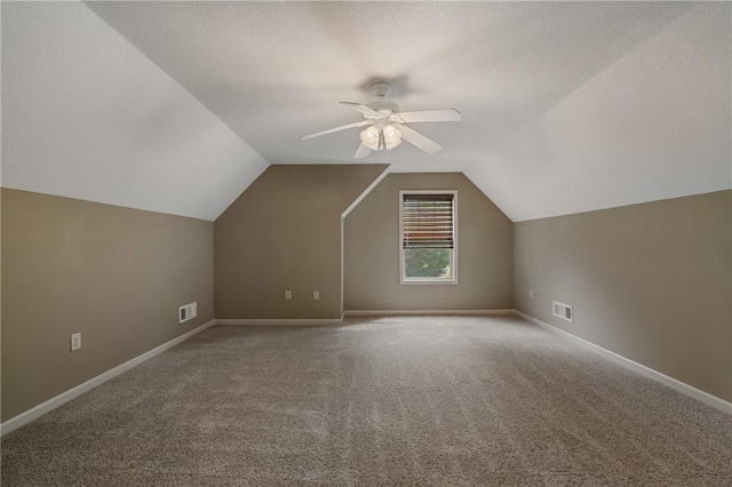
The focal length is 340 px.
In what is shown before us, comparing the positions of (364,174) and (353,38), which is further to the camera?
(364,174)

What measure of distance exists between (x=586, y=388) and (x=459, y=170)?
3737 millimetres

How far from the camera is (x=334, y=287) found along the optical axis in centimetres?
510

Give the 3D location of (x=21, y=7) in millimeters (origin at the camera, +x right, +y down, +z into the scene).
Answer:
(-1562, -1069, 1547)

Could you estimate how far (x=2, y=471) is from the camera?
179 cm

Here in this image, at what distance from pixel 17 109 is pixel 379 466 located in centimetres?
278

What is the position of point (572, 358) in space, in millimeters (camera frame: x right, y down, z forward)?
(2121, 1181, 3510)

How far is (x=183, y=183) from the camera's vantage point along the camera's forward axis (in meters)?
3.70

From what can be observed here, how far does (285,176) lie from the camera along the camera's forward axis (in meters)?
5.06

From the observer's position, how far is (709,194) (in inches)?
98.0

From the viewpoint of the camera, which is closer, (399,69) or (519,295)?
(399,69)

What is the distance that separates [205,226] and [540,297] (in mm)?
4889

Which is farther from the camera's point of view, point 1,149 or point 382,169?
point 382,169

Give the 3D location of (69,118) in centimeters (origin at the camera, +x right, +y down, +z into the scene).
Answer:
(-185, -78, 213)

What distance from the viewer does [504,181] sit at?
480cm

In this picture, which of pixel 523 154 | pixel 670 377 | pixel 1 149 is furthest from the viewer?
pixel 523 154

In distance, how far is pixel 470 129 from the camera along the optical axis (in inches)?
140

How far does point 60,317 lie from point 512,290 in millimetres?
5714

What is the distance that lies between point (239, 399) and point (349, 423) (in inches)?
36.6

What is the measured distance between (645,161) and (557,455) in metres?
2.29

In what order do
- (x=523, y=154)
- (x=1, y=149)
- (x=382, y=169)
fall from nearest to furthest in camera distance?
(x=1, y=149) < (x=523, y=154) < (x=382, y=169)

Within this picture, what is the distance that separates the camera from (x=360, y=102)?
9.33 feet

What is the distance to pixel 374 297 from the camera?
225 inches
